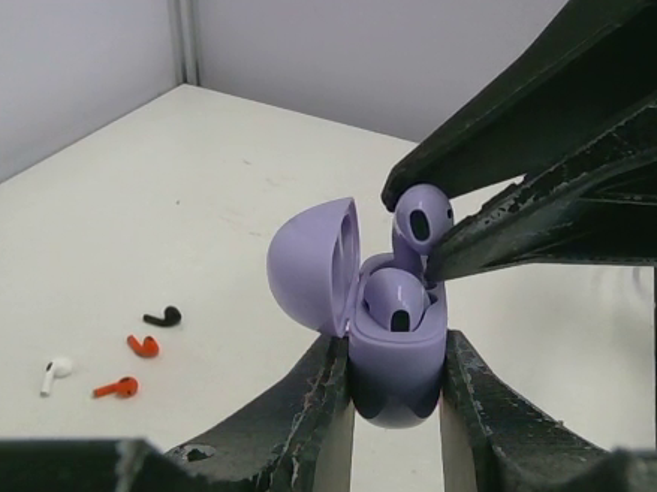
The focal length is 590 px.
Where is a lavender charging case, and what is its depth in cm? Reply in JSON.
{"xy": [315, 272], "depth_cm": 11.7}
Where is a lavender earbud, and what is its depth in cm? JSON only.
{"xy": [394, 295], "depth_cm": 12.1}
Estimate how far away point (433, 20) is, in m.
0.766
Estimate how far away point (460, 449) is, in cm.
9.0
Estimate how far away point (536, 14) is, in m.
0.723
